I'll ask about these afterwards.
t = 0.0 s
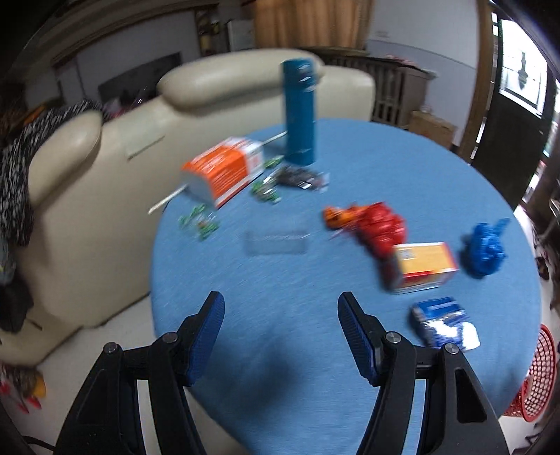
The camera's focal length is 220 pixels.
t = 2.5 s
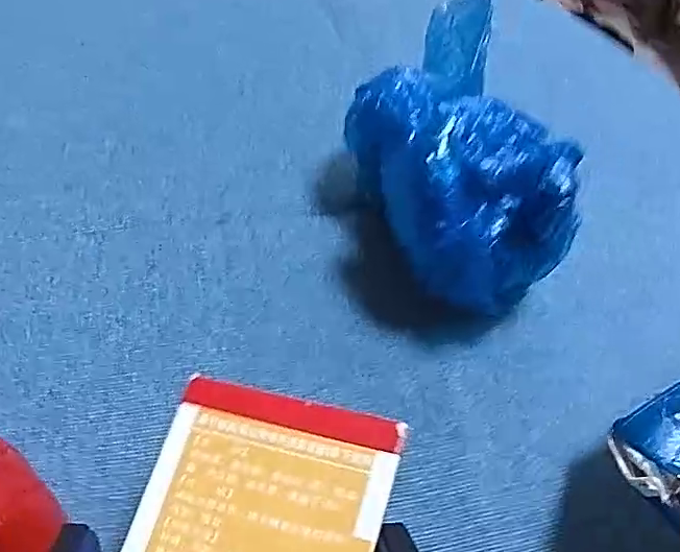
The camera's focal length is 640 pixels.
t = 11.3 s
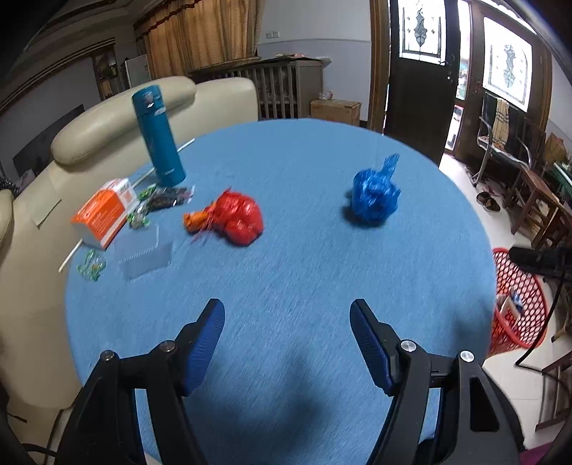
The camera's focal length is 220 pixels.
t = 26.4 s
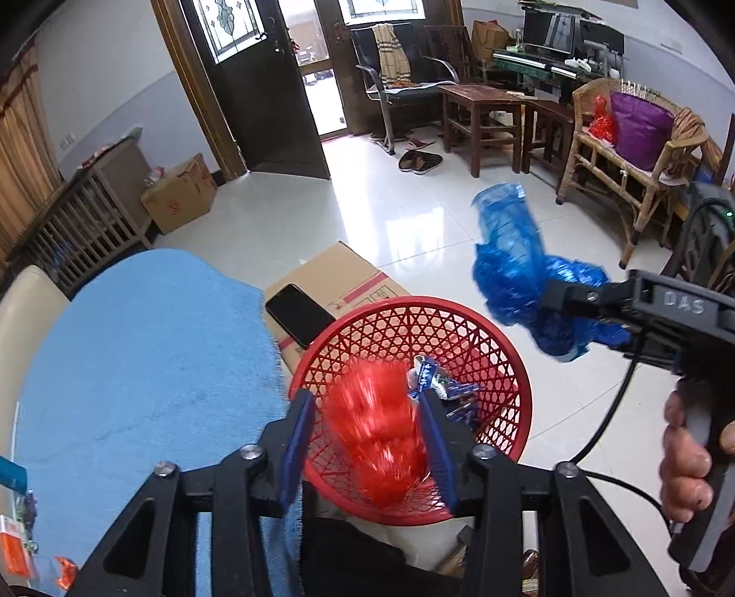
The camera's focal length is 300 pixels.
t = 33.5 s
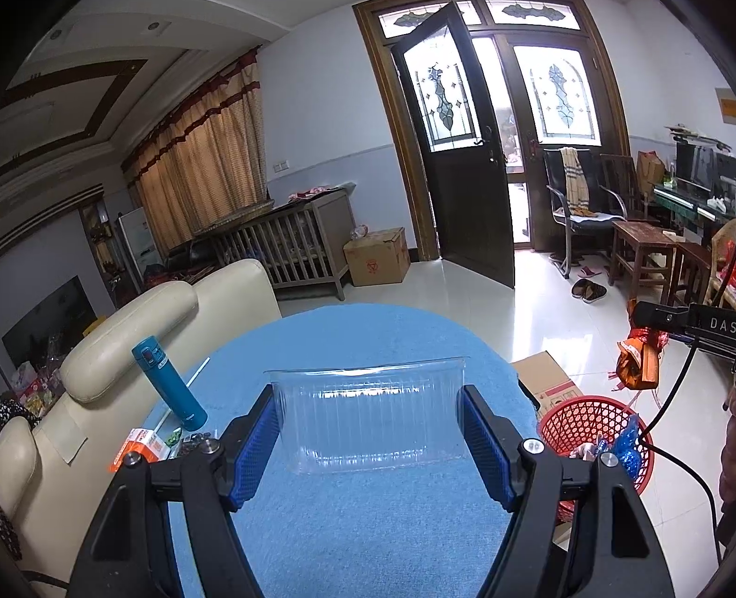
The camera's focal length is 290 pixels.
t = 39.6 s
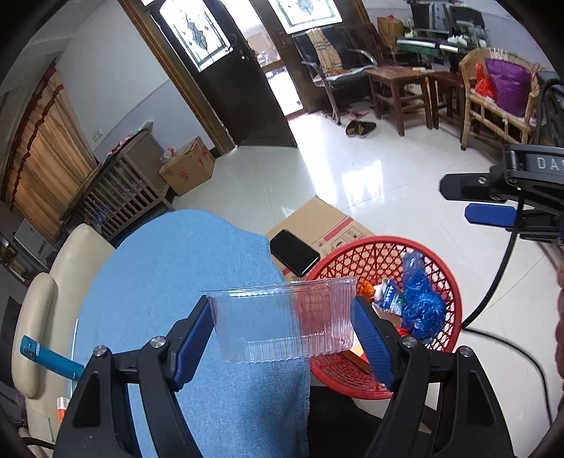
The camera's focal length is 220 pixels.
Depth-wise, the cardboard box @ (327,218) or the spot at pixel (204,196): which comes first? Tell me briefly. Looks like the cardboard box @ (327,218).
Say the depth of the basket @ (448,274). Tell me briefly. Around 9.4 in.
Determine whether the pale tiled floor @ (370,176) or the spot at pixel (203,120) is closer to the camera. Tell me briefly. The pale tiled floor @ (370,176) is the nearer one.
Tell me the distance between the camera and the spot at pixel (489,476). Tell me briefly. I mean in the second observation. 6.6 in from the camera.
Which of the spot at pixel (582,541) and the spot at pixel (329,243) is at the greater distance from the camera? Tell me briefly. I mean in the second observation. The spot at pixel (329,243), by depth.
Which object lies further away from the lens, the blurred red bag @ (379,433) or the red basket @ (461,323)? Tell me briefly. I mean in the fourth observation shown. Farther: the red basket
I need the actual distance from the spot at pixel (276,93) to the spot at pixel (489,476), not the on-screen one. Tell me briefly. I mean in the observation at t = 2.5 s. ~7.6 in
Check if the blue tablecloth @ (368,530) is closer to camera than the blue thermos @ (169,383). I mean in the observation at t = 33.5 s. Yes
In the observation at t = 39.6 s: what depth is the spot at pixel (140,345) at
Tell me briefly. Around 12.8 in.
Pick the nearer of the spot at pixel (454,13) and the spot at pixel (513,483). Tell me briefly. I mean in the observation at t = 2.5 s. The spot at pixel (513,483).
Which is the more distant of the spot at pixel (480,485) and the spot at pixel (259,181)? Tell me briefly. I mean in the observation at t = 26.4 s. the spot at pixel (259,181)
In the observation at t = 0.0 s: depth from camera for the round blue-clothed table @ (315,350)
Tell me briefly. Close to 7.9 in.
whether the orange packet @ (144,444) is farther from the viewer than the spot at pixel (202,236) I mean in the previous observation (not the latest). No
